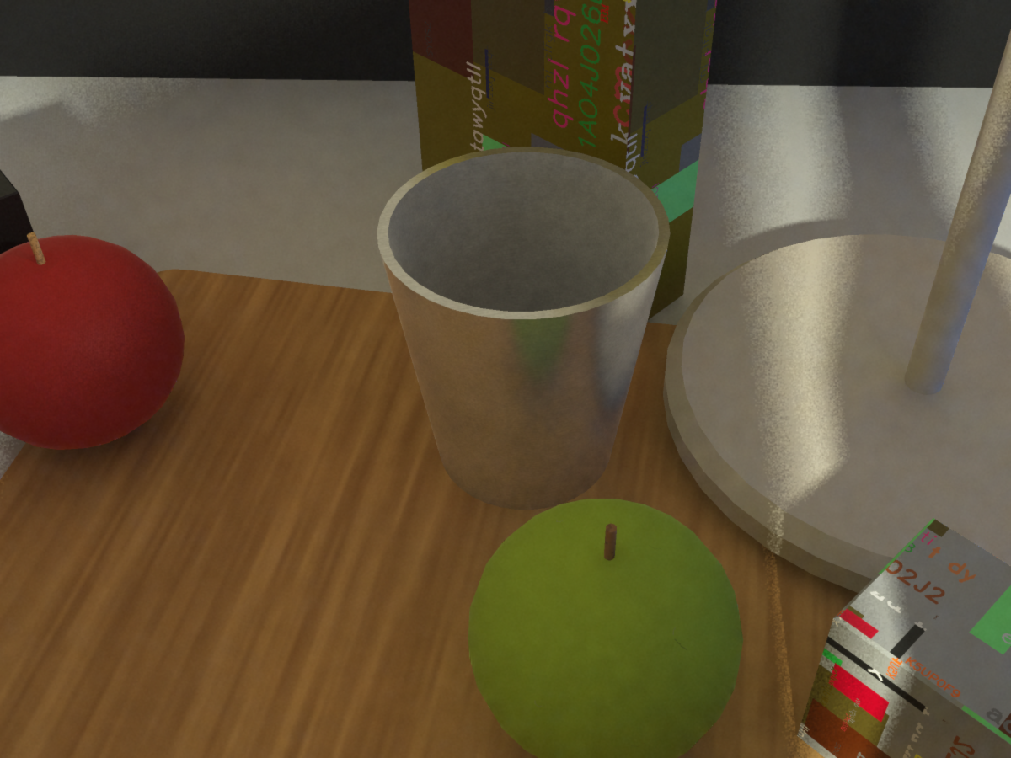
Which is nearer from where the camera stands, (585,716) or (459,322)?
(585,716)

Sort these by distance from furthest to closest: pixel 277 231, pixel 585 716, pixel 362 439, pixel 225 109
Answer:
pixel 225 109 > pixel 277 231 > pixel 362 439 > pixel 585 716

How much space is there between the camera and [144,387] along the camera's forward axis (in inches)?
13.82

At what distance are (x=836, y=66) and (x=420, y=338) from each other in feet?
1.045

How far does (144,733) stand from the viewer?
0.299 m

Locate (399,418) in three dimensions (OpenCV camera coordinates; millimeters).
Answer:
(-36, 13, 383)

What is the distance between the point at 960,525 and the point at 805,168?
8.45 inches

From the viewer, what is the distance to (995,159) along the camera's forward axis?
283 mm

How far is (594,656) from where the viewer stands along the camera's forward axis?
0.250 m

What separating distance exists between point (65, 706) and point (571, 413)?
15.8 cm

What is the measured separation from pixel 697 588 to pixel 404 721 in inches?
3.61

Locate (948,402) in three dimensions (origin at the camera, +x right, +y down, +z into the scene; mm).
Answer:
(140, 7, 358)

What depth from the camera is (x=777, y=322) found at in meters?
0.388

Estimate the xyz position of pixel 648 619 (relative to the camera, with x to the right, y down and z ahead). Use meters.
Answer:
(0.032, 0.054, 0.252)

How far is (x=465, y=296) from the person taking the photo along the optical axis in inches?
14.25

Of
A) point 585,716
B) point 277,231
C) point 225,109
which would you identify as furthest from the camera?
point 225,109

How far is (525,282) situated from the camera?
0.366 metres

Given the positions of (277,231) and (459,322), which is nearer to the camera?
(459,322)

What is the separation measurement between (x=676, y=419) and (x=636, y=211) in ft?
0.235

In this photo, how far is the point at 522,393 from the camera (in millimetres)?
307

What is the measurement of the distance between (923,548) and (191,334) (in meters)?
0.266

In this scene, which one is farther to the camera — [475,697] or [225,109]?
[225,109]

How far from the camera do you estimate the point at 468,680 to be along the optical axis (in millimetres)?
309
